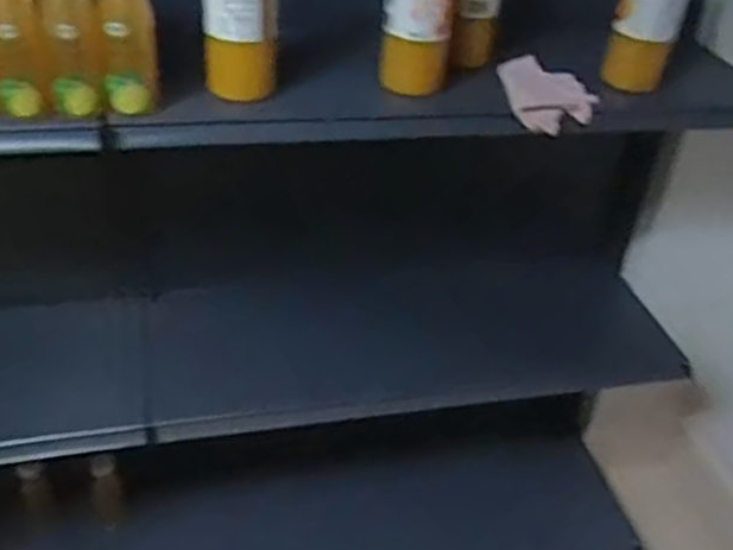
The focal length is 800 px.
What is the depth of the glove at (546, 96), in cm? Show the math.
Edge pixels: (496, 70), (593, 116)
Actual span ≈ 13.5 cm
Apparent span = sqrt((593 - 496)^2 + (116 - 70)^2) = 107 px
Depth = focal length * actual span / apparent span = 800 * 13.5 / 107 = 100.9 cm
